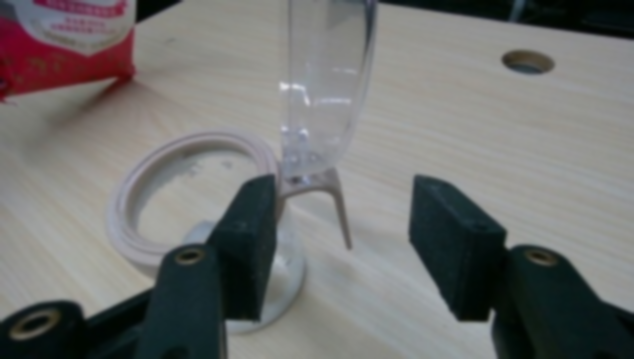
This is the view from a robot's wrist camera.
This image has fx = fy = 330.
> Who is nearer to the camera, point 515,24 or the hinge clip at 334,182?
hinge clip at 334,182
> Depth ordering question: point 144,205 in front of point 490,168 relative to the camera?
Yes.
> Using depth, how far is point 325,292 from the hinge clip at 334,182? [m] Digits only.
0.086
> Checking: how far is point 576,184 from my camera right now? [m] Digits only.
0.236
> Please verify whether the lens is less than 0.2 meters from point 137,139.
No.
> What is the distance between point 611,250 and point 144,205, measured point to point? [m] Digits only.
0.273
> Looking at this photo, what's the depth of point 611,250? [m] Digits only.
0.202
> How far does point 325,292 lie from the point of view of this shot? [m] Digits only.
0.204
